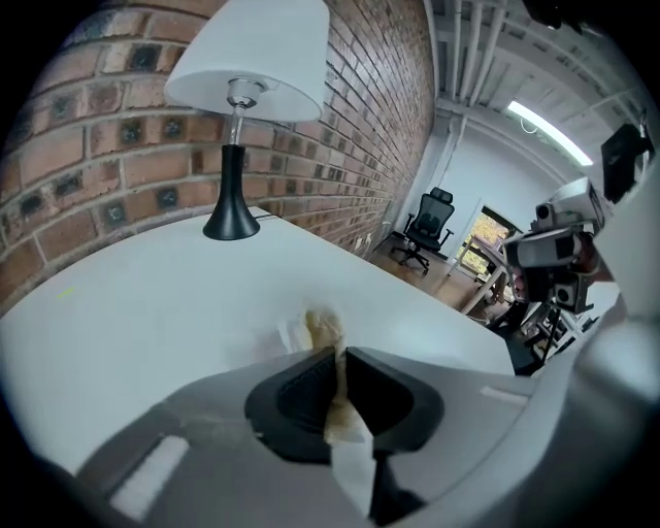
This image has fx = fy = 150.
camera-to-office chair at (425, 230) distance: 217.2 cm.
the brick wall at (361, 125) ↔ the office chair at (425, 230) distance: 208.2 cm.
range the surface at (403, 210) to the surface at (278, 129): 300.2 cm.
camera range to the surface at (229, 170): 17.7 cm.
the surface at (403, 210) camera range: 278.9 cm.
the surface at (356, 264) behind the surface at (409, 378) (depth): 18.8 cm.
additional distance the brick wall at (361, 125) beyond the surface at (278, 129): 23.0 cm.
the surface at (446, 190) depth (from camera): 230.7 cm.
